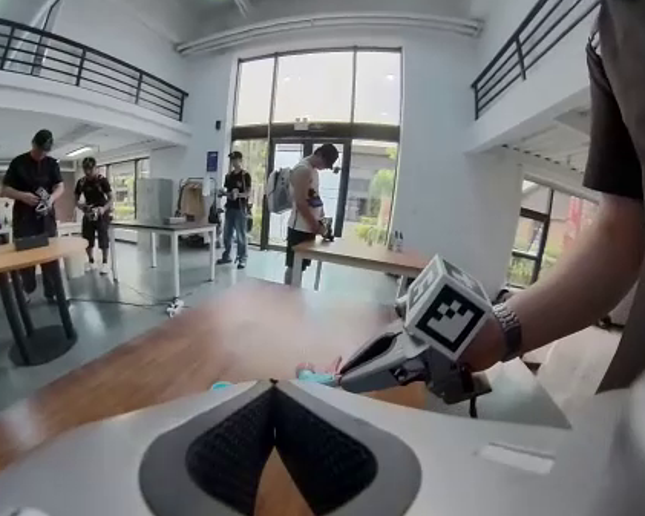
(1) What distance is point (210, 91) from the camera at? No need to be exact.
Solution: That's 4.1 metres.
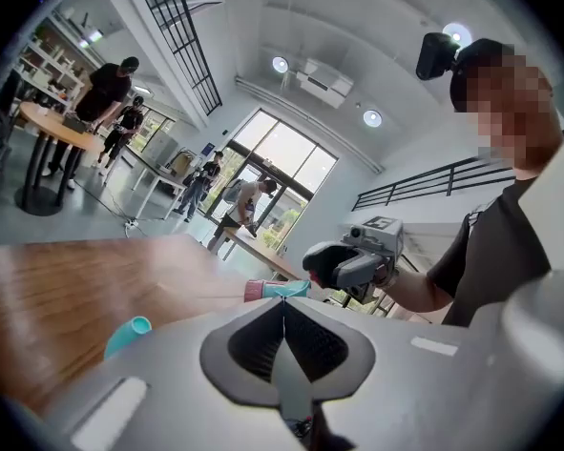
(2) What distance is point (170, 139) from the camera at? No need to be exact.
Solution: That's 3.5 metres.
